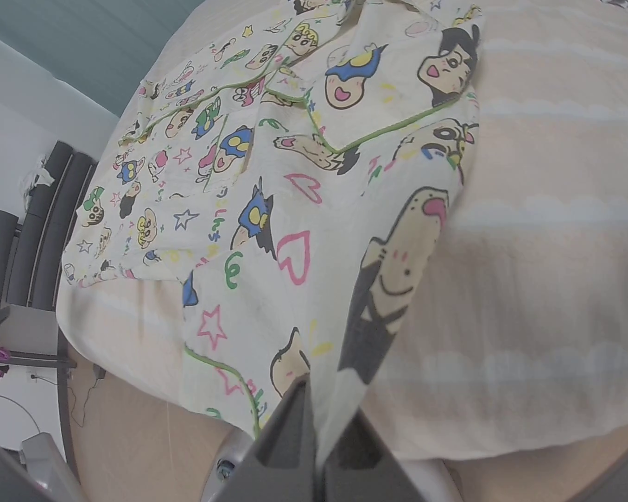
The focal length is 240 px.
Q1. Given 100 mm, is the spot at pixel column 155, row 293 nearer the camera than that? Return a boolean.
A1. False

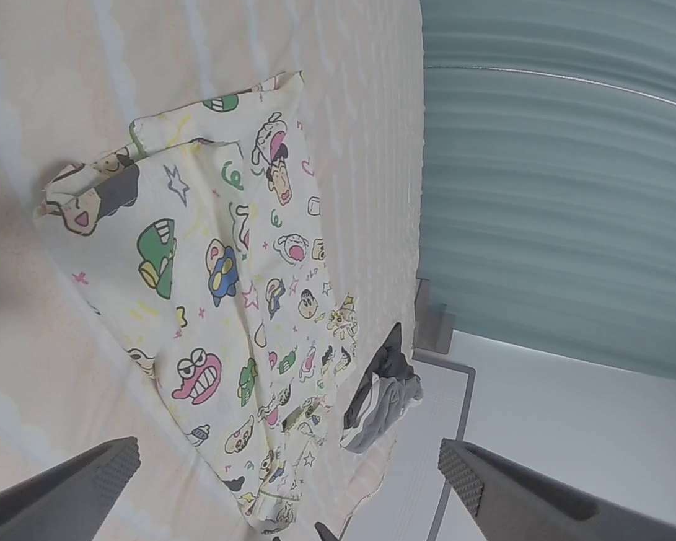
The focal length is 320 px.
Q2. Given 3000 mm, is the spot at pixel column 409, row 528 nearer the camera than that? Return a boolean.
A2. True

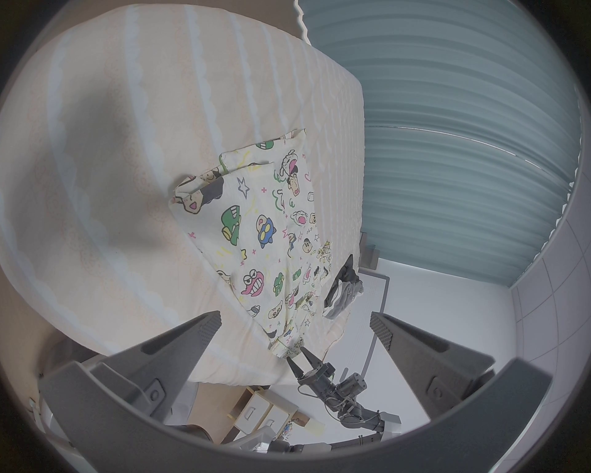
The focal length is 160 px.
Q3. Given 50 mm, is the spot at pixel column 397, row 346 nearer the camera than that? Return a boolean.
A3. False

